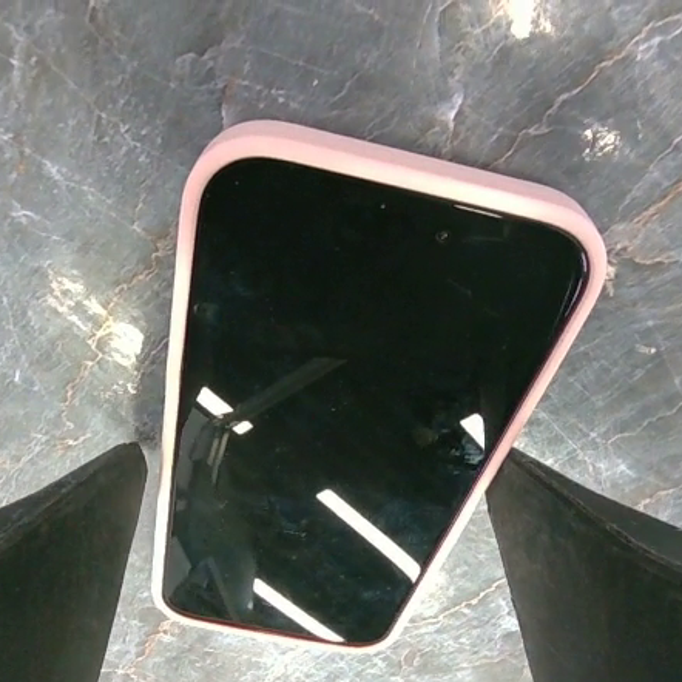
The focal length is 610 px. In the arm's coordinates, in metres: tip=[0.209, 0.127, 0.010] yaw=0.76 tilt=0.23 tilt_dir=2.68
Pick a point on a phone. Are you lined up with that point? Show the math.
Phone: at (380, 301)
Going straight down, the gripper lands at: (314, 455)
Offset right in the picture ≈ 0.013 m
Offset up in the picture ≈ 0.048 m
Picture right, in the arm's axes = (cos(yaw), sin(yaw)) = (cos(0.76), sin(0.76)) = (0.725, 0.689)
Picture up, in the arm's axes = (-sin(yaw), cos(yaw)) = (-0.689, 0.725)
Move = offset right × picture right + offset up × picture up = 0.013 × (0.725, 0.689) + 0.048 × (-0.689, 0.725) = (-0.024, 0.044) m
Target = tip + move = (0.209, 0.127) + (-0.024, 0.044) = (0.185, 0.171) m
Length of the move = √((-0.024)² + 0.044²) = 0.050 m
Lined up (within 0.02 m)? 0.050 ≥ 0.02, so no
